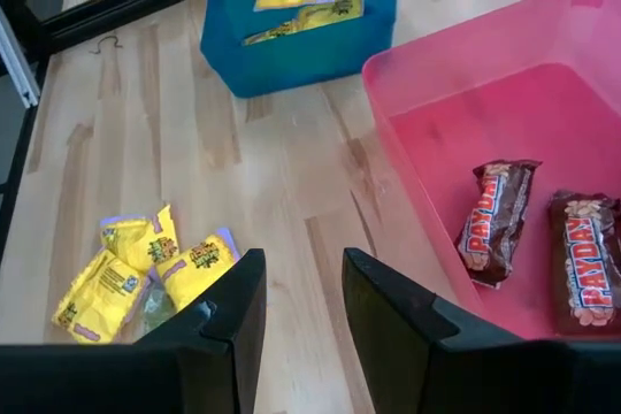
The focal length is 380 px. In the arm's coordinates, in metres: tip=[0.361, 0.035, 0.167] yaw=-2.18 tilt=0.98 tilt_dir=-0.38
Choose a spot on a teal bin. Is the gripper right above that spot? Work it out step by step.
Teal bin: pixel (311, 56)
Going straight down, the gripper lands at: (375, 368)
Error right in the picture ≈ -0.018 m
Error up in the picture ≈ 0.269 m
Picture right, in the arm's axes = (cos(yaw), sin(yaw)) = (cos(-2.18), sin(-2.18)) = (-0.572, -0.820)
Picture up, in the arm's axes = (-sin(yaw), cos(yaw)) = (0.820, -0.572)
Move = error right × picture right + error up × picture up = -0.018 × (-0.572, -0.820) + 0.269 × (0.820, -0.572) = (0.231, -0.139) m
Target = tip + move = (0.361, 0.035) + (0.231, -0.139) = (0.592, -0.104) m
Length of the move = √(0.231² + (-0.139)²) = 0.270 m
Lined up (within 0.02 m)? 0.270 ≥ 0.02, so no
